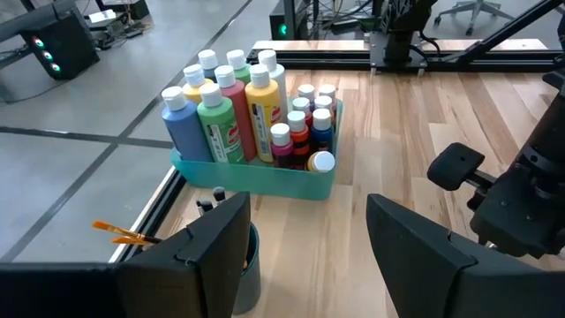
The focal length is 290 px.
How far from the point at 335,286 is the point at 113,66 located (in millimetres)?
3313

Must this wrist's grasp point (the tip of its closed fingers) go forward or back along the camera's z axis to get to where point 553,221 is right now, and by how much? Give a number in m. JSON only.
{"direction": "forward", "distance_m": 0.138}

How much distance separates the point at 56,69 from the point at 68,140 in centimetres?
106.8

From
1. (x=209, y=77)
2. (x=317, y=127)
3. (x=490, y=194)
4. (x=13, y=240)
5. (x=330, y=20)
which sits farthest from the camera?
(x=330, y=20)

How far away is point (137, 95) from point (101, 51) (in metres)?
1.346

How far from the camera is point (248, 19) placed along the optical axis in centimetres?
348.4

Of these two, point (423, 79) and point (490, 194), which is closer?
point (490, 194)

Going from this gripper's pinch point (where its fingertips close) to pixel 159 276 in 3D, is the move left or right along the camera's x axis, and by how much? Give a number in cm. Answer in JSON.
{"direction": "left", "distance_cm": 3.0}

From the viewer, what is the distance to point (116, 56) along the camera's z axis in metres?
3.046

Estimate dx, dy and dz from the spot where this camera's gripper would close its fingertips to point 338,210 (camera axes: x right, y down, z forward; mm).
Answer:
(69, 53, 306)

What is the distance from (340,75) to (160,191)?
1.591 feet

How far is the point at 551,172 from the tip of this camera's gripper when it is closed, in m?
0.267

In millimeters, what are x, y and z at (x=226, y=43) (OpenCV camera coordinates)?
(-612, -1243, 3011)

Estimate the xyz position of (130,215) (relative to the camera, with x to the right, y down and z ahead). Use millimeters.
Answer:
(-811, 287, 1494)

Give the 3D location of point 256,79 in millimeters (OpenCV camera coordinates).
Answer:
(-39, -114, 401)

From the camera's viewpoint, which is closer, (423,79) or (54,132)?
(423,79)

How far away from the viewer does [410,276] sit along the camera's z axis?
0.077 m

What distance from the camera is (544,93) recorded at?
571mm

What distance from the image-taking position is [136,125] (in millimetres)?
2084

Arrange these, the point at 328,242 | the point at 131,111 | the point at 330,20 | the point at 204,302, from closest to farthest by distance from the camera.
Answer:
the point at 204,302 < the point at 328,242 < the point at 131,111 < the point at 330,20

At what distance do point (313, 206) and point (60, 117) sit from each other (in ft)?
8.666

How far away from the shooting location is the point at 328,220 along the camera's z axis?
0.405m

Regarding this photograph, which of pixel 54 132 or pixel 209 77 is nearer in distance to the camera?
pixel 209 77

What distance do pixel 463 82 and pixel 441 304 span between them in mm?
696

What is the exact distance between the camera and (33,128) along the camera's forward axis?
218.8 centimetres

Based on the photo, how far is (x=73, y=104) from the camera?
2392 mm

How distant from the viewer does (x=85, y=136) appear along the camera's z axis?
2.053 meters
